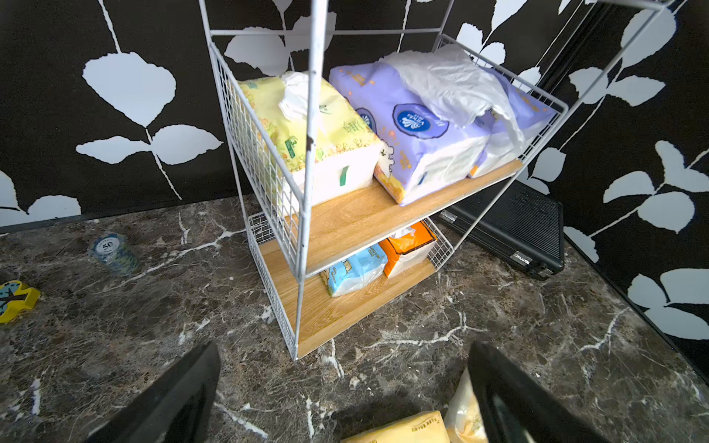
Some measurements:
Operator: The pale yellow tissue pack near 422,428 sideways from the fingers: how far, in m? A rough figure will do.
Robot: 0.09 metres right
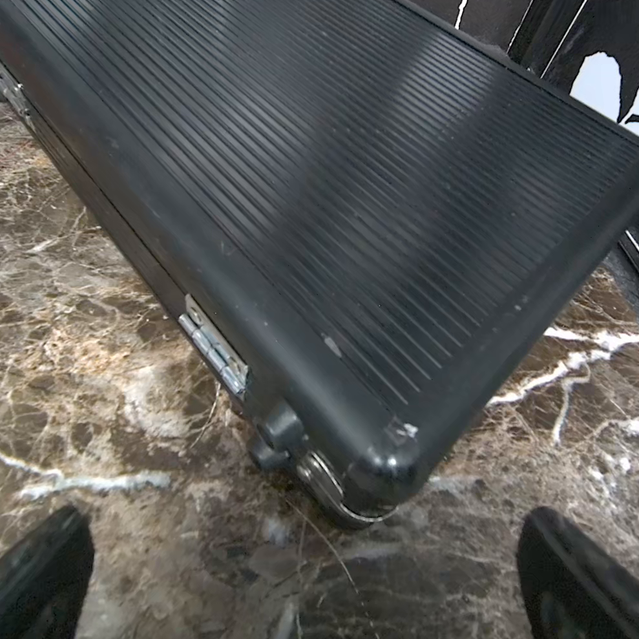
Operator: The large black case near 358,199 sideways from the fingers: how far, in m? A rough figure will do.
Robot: 0.02 metres right
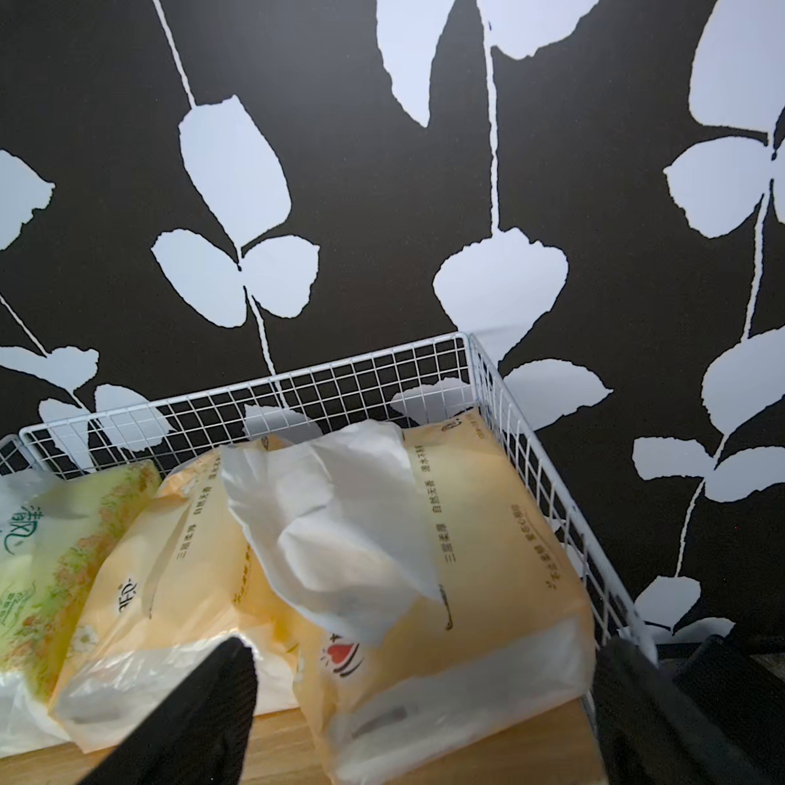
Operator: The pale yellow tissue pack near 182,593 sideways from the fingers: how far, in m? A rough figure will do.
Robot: 0.09 metres left
